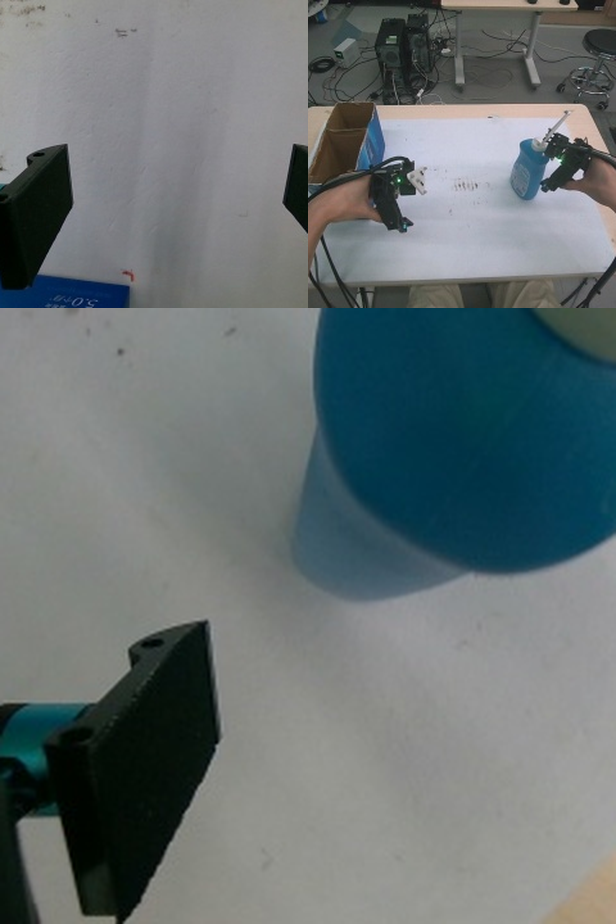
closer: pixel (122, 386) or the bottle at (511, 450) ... the bottle at (511, 450)
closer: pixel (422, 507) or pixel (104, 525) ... pixel (422, 507)
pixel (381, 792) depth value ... 0.23 meters
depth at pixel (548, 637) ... 0.23 meters
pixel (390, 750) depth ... 0.23 meters
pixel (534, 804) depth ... 0.23 meters
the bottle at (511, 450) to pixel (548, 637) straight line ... 0.19 meters
